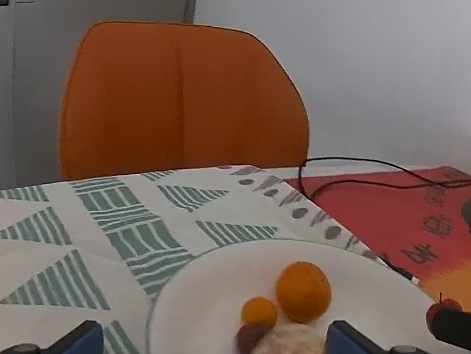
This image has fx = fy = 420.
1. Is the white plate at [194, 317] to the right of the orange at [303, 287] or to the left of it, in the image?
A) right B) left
B) left
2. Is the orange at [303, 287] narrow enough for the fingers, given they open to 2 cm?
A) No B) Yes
A) No
